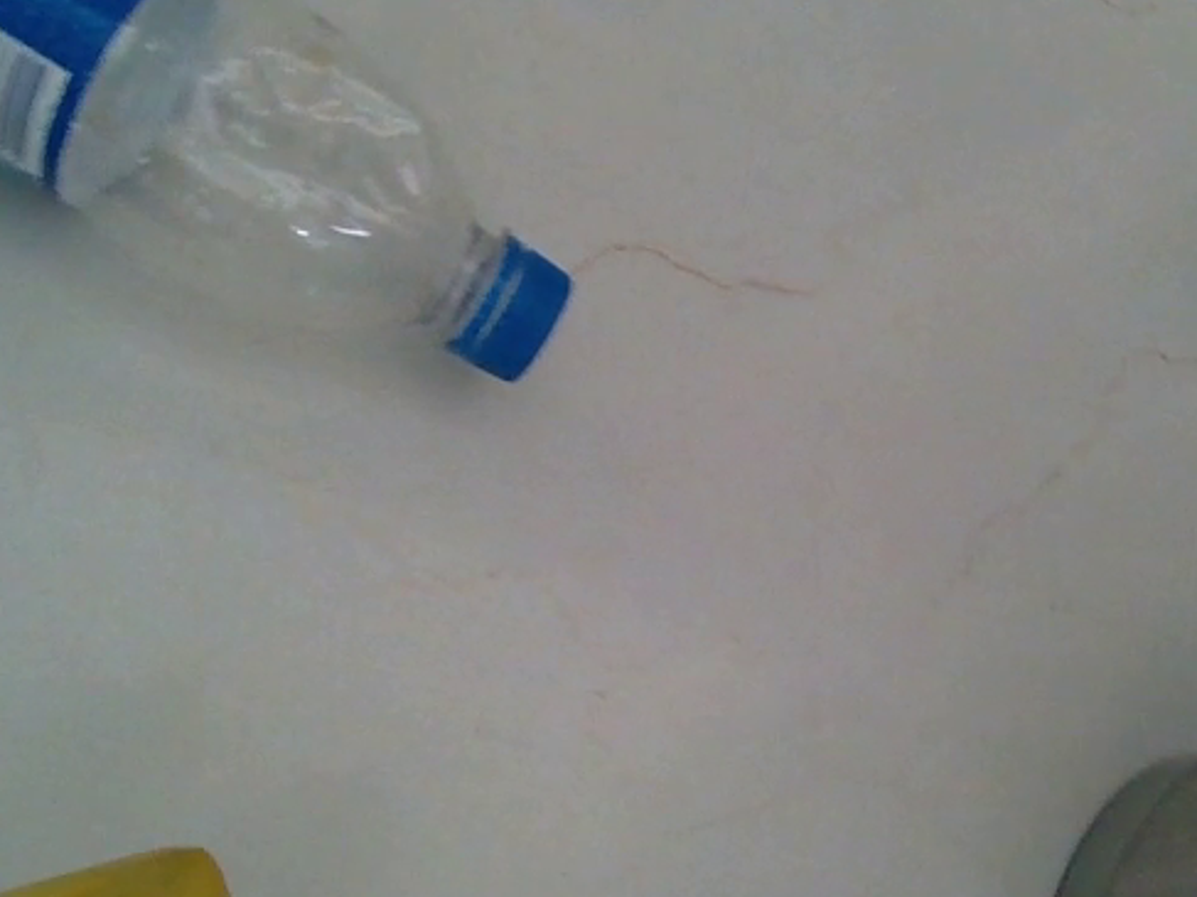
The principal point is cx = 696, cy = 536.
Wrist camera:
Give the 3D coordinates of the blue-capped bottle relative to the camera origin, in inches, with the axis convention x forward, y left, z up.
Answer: (7.1, 3.8, 3.2)
